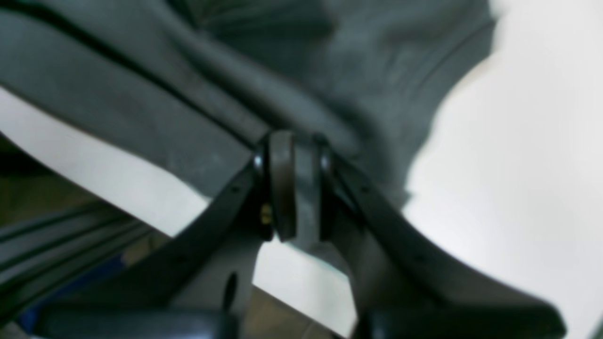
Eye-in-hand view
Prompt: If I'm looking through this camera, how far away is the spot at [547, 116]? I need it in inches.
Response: Approximately 6.9 inches.

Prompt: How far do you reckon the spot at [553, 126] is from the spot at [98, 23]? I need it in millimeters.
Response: Somewhere around 311 millimeters.

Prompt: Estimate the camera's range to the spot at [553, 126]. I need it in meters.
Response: The spot at [553, 126] sits about 0.175 meters away.

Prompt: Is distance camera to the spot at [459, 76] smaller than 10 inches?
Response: Yep

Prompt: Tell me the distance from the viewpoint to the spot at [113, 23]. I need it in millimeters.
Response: It's about 165 millimeters away.

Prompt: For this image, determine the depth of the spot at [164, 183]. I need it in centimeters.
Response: 19.1 centimeters, roughly.

